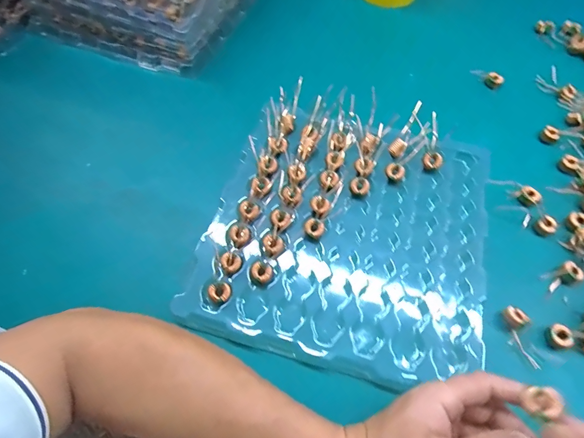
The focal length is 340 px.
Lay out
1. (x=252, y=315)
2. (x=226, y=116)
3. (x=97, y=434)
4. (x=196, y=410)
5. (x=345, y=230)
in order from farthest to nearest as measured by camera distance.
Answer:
(x=97, y=434)
(x=226, y=116)
(x=345, y=230)
(x=252, y=315)
(x=196, y=410)

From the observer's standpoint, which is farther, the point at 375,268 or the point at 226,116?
the point at 226,116

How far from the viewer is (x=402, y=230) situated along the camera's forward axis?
0.377 metres

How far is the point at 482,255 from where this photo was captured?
0.352 metres

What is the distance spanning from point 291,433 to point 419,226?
0.244 meters

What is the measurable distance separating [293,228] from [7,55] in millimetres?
535

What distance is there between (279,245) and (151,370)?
16.0cm

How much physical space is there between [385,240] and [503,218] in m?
0.136

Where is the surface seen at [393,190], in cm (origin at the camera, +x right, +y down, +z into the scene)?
(12.0, -3.3, 39.7)

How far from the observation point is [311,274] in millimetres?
351

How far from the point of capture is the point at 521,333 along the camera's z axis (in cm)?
31.6

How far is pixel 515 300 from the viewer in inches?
13.30

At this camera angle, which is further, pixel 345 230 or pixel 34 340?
pixel 345 230

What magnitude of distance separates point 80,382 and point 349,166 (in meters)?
0.319

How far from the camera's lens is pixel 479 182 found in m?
0.389

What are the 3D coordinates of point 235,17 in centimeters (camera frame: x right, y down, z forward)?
(-8.9, -32.1, 55.0)

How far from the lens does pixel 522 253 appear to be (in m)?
0.361

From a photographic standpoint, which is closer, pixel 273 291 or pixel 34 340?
pixel 34 340

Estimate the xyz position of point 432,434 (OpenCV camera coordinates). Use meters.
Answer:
(0.095, 0.145, 0.225)

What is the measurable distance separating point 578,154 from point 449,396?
13.86 inches

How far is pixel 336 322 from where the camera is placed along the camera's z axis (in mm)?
324

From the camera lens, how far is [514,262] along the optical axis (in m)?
0.357

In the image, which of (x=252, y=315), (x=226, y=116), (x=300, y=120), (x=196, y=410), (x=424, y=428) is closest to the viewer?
(x=424, y=428)
